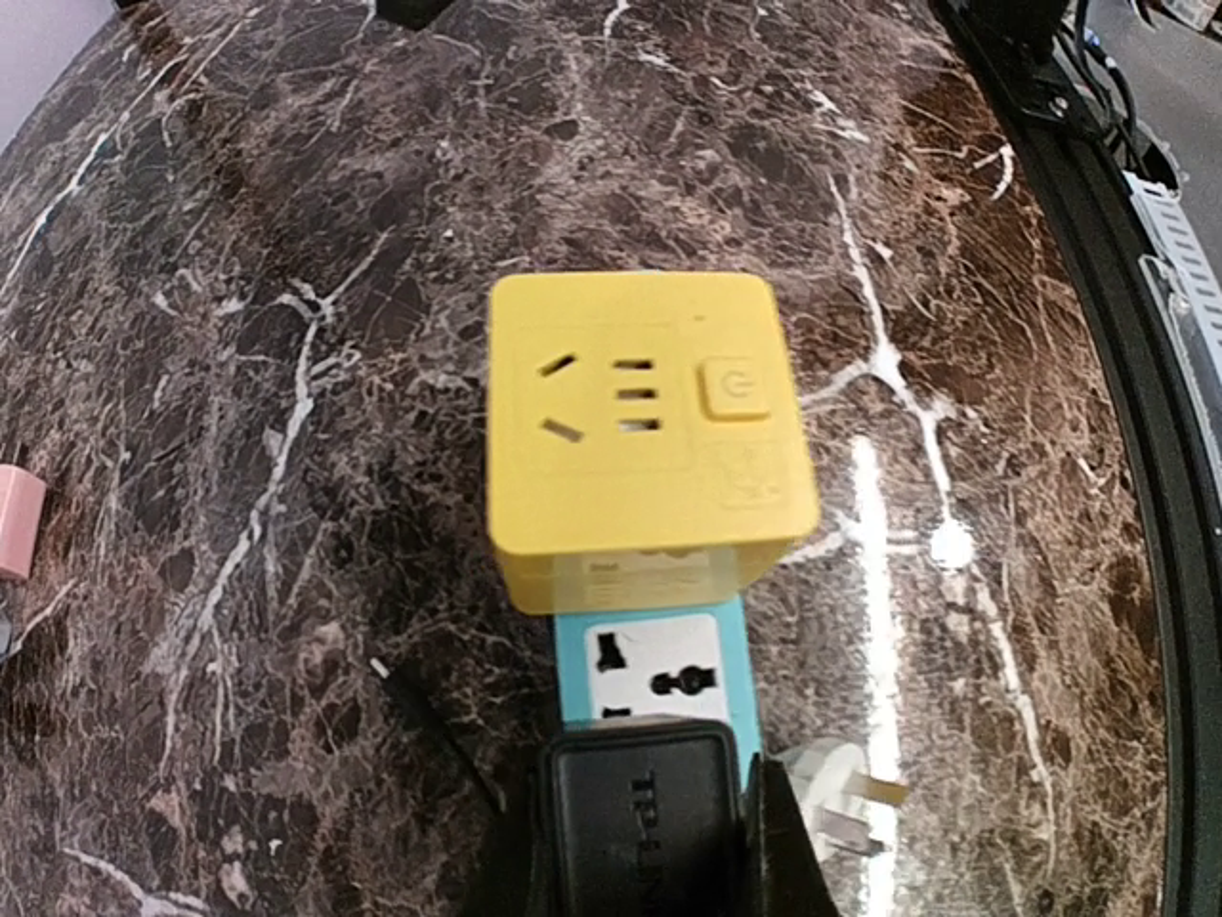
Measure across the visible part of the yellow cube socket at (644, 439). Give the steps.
Physical size ≈ 5.8 cm
Endpoints: (488, 446), (803, 433)
Size in pixels = √((803 − 488)² + (446 − 433)²) = 315 px
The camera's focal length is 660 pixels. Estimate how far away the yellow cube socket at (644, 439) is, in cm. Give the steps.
Depth = focal length × physical size ÷ size in pixels = 660 × 5.8 ÷ 315 = 12.2 cm
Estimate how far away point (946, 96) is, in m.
0.294
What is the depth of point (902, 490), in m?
0.207
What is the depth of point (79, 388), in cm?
23.5
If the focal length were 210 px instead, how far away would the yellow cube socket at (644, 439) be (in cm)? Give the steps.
Depth = focal length × physical size ÷ size in pixels = 210 × 5.8 ÷ 315 = 3.9 cm
